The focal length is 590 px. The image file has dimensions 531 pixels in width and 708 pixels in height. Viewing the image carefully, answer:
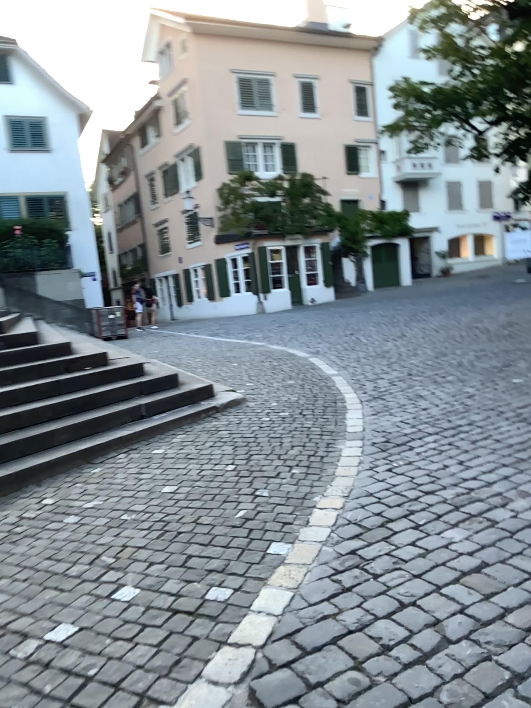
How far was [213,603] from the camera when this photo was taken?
97.8 inches

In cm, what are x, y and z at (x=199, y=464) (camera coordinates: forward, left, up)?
(431, 48, -87)

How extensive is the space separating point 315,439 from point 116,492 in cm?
162

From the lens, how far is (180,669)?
207cm

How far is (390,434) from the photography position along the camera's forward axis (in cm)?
462

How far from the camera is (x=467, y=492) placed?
3287 millimetres

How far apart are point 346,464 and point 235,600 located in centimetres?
173

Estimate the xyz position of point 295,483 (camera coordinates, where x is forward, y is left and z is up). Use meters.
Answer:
(3.79, -0.20, -0.89)

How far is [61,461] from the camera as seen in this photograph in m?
4.59

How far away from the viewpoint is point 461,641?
2.04 metres

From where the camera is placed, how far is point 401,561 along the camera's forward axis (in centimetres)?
264

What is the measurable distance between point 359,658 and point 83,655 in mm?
1023

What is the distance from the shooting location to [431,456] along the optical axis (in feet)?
13.1

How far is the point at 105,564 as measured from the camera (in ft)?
9.52

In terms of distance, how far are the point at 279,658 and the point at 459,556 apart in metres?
0.98

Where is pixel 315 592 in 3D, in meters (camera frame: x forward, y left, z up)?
(2.50, -0.22, -1.05)

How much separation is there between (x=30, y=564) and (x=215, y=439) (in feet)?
6.89
